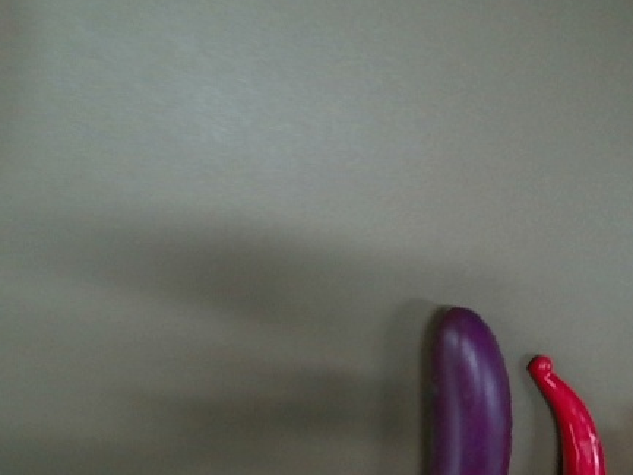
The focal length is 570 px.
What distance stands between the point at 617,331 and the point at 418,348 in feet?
0.381

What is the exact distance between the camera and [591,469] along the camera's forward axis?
0.973 feet

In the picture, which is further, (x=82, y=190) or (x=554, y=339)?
(x=554, y=339)

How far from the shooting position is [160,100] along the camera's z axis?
0.274 meters

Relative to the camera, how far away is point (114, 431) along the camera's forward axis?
28.5 centimetres

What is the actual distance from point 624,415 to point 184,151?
0.286 metres

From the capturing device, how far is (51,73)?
26.8 centimetres

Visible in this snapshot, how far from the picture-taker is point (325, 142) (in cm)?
28.3

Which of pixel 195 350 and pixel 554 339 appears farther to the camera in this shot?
pixel 554 339

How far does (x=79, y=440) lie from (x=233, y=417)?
7.8 centimetres

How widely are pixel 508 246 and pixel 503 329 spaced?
4.6 centimetres

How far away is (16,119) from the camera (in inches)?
10.53

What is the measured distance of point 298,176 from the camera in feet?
0.930

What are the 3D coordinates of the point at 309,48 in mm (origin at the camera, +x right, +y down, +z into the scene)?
(-3, -90, 278)

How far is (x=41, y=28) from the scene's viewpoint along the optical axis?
265 mm

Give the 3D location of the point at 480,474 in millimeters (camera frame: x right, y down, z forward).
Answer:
(82, 119, 273)

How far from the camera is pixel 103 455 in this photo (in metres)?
0.286

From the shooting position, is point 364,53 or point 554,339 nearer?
point 364,53

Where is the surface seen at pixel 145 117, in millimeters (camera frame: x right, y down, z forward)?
(-80, -56, 274)

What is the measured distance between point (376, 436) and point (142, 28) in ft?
0.773
